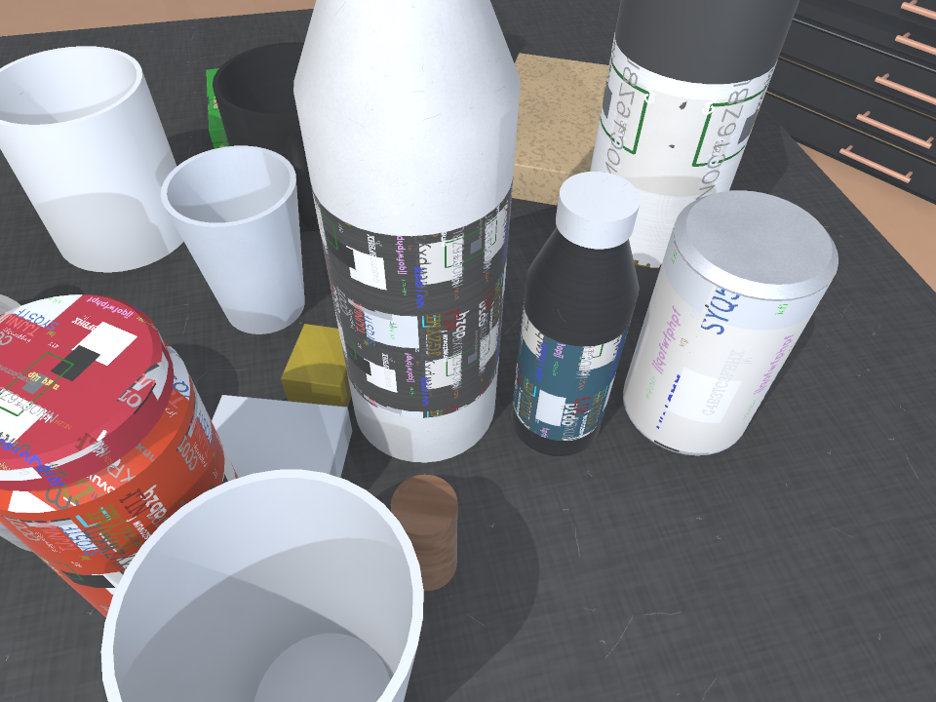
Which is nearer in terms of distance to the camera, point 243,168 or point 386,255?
point 386,255

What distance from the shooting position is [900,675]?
29.2 cm

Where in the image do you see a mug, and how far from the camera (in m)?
[90, 156], 0.379 m

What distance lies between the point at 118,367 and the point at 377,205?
9.3cm

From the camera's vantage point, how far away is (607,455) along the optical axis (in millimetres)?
358

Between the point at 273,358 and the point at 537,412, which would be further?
the point at 273,358

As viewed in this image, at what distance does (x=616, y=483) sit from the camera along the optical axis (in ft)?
1.142

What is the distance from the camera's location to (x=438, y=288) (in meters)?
0.260

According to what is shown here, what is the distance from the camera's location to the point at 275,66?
46.2 cm

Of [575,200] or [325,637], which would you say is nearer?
[575,200]

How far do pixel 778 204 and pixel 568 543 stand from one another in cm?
17.8

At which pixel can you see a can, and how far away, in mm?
(724,317), 280 mm

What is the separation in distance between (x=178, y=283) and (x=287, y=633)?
24.1 cm

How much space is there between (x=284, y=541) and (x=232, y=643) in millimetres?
48

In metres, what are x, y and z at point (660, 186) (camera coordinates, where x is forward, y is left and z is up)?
(0.350, -0.097, 0.082)

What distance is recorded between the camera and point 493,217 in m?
0.251

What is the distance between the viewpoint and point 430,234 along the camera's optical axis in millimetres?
239

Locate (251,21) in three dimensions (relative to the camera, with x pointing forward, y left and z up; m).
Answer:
(0.655, 0.204, 0.309)

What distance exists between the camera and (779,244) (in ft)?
0.922
